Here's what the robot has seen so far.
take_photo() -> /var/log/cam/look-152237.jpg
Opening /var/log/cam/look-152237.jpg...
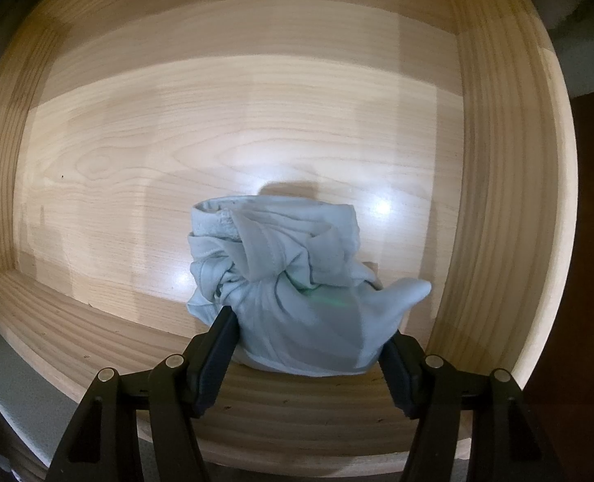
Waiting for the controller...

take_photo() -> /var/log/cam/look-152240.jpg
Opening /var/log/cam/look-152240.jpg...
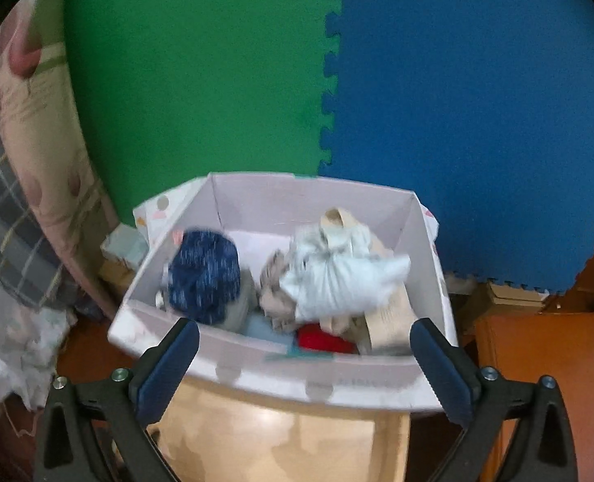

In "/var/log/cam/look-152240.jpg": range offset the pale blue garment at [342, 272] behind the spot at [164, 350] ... 11.6 centimeters
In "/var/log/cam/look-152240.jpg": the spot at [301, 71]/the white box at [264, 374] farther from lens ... the spot at [301, 71]
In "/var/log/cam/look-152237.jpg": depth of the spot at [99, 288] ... 16.4 centimeters
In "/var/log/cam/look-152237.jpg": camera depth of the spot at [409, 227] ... 15.4 centimeters
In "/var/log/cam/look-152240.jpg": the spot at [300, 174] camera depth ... 57.1 centimeters
